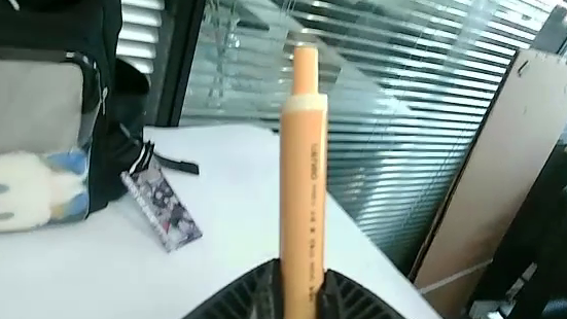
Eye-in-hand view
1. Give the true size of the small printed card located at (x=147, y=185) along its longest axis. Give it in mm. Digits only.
93
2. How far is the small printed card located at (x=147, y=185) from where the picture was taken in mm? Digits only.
508
